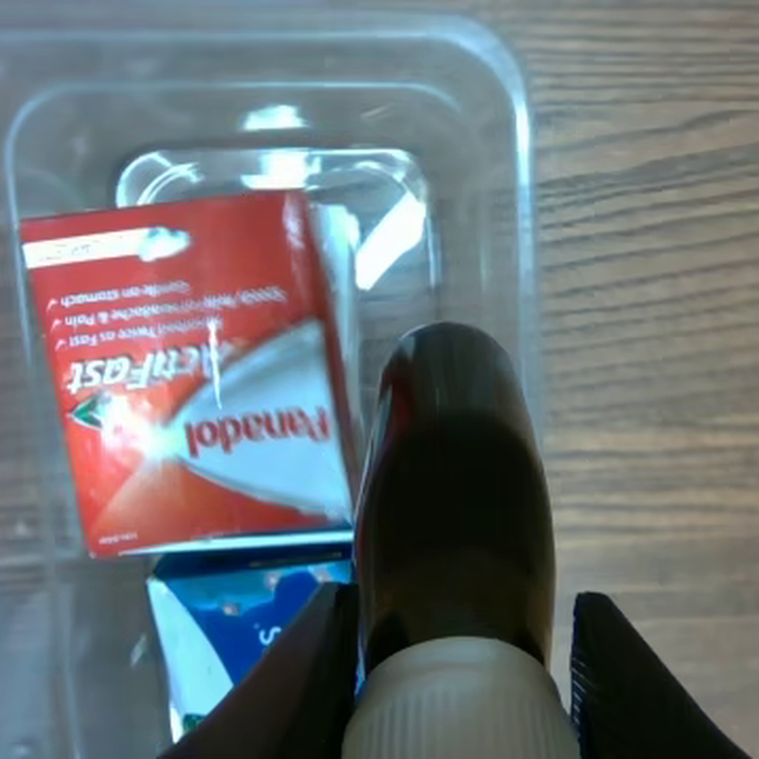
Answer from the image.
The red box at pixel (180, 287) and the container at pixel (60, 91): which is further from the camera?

container

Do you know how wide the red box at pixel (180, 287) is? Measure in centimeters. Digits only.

7.2

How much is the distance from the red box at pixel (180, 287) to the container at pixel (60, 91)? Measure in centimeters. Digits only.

11.2

